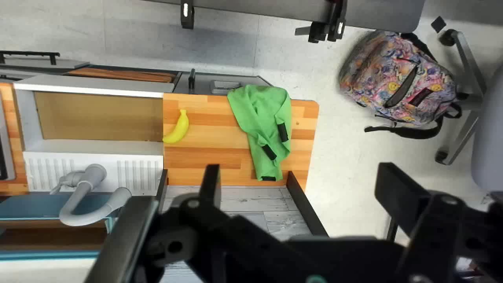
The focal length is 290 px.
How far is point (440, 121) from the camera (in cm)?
129.2
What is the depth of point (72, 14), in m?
1.07
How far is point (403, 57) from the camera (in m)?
1.06
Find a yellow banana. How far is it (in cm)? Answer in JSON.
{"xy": [177, 134], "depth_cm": 68.2}
